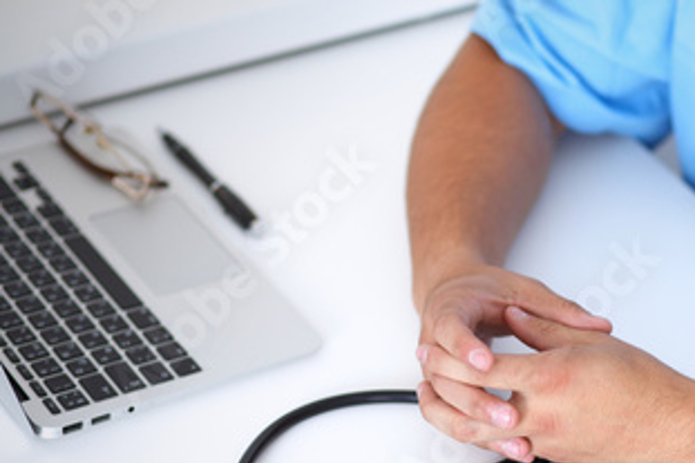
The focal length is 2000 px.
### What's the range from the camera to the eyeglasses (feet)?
Its depth is about 4.8 ft.

